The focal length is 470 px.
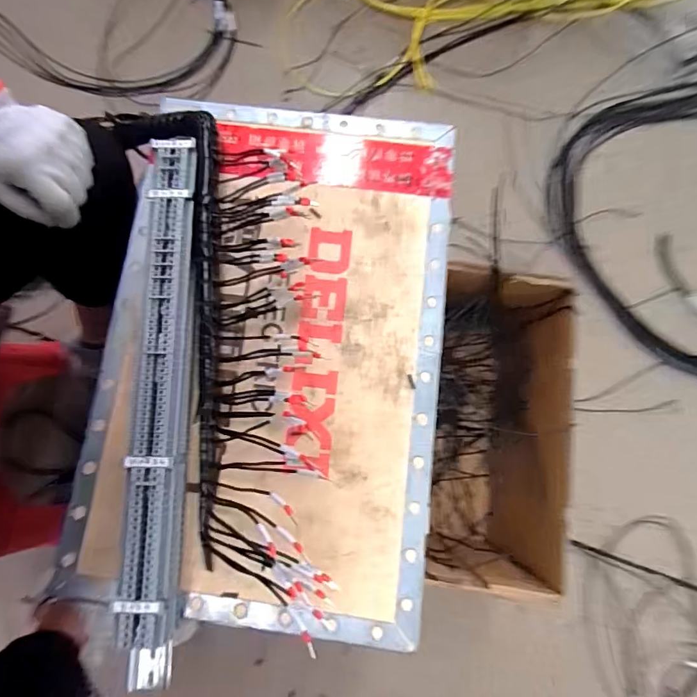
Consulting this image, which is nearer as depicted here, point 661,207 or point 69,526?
point 69,526

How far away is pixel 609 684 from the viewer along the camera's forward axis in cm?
83.4

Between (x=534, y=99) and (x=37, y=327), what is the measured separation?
1.075 metres

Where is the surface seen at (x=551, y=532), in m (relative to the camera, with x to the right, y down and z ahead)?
(0.242, 0.220, 0.624)

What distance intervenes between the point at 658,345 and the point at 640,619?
455mm

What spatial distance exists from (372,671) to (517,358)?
554 mm

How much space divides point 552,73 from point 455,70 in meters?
0.192

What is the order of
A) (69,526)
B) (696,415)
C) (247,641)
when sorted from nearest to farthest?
1. (69,526)
2. (247,641)
3. (696,415)

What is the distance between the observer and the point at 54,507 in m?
0.730

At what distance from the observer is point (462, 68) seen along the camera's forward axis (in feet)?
3.178

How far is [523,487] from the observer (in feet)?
2.159

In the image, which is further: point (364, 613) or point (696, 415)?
point (696, 415)

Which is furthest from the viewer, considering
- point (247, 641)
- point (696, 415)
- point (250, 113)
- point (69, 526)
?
point (696, 415)

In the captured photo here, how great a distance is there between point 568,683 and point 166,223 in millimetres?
918

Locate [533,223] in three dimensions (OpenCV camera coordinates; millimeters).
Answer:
(346, -243, 918)

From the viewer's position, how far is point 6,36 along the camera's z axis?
35.12 inches

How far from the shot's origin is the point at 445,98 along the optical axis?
0.951 metres

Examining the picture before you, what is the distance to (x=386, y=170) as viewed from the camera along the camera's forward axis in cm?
49.6

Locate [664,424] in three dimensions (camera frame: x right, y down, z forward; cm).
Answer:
(54.2, 12.5, 89.5)

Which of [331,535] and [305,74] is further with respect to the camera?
[305,74]

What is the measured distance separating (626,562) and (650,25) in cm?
106.6

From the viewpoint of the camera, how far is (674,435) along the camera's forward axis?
891 millimetres

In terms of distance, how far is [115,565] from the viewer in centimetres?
42.7
